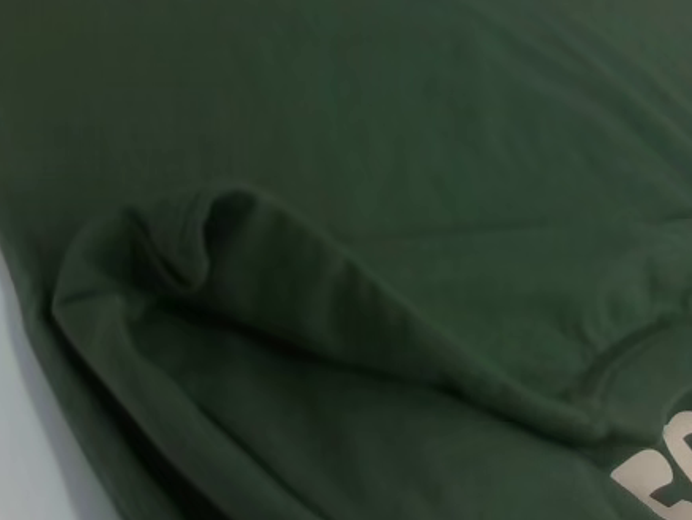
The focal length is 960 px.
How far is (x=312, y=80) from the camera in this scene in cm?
36.3

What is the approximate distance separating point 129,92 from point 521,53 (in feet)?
0.642

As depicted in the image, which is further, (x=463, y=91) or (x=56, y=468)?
(x=463, y=91)

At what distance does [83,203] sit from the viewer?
282 millimetres

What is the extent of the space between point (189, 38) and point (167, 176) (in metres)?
0.066

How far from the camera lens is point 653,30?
52.2 cm

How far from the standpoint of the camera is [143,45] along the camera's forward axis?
0.331m

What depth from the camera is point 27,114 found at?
0.293 metres

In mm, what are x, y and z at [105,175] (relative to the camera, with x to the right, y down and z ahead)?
(-73, -26, 292)

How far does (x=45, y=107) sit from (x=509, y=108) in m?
0.196

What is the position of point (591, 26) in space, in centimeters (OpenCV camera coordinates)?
(12.0, -11.5, 48.9)

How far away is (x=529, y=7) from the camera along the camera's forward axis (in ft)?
1.540

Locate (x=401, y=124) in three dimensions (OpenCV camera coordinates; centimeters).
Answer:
(2.1, -5.2, 37.2)

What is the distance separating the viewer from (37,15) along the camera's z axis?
0.317m

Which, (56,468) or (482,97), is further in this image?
(482,97)

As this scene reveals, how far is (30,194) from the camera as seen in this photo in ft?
0.908

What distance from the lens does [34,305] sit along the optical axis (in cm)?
25.4

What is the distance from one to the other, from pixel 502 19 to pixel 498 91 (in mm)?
53

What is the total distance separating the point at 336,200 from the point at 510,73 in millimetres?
132

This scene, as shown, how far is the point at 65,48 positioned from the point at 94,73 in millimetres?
12
